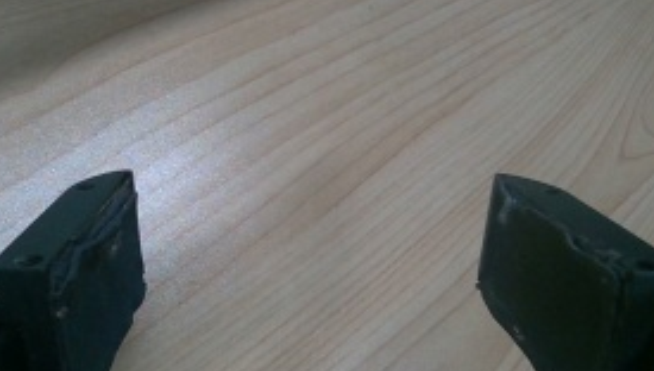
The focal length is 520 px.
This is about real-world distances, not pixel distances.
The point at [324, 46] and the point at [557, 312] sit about 0.12 m from each other.
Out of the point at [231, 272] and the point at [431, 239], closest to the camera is the point at [231, 272].
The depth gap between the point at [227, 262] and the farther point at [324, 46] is 0.05 m.
